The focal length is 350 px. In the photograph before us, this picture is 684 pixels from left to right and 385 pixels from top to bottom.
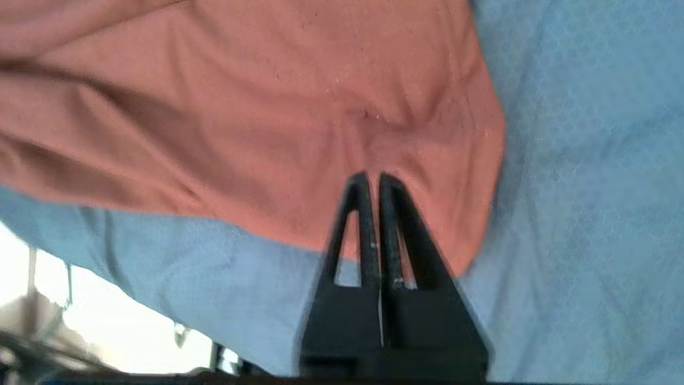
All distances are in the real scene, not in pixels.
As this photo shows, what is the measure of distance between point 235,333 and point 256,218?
0.144 m

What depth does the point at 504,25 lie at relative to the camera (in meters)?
0.207

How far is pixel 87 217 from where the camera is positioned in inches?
13.93

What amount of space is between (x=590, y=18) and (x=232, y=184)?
9.79 inches

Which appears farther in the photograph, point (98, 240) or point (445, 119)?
point (98, 240)

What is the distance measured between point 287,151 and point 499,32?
15.6cm

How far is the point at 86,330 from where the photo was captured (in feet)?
4.402

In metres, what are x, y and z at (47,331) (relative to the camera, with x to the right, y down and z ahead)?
(-1.235, 0.574, 1.428)

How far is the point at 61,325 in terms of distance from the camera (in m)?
1.396

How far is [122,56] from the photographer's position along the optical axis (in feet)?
0.885

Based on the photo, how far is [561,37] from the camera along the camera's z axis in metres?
0.199

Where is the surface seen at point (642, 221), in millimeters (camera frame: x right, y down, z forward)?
(173, 16, 198)

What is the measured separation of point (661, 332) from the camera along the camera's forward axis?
0.659 ft

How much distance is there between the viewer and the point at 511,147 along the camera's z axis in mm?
219

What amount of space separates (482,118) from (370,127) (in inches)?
2.68

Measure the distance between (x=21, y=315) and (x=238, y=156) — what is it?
71.08 inches

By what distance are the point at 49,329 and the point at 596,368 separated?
6.218ft

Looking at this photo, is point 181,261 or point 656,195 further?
point 181,261

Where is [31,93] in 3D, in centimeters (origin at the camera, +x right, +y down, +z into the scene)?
(-26.4, -8.5, 29.0)

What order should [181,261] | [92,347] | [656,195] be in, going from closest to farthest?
[656,195]
[181,261]
[92,347]

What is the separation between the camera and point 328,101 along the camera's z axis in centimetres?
23.4

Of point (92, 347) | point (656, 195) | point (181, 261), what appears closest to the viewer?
point (656, 195)

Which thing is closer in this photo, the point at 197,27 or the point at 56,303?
the point at 197,27
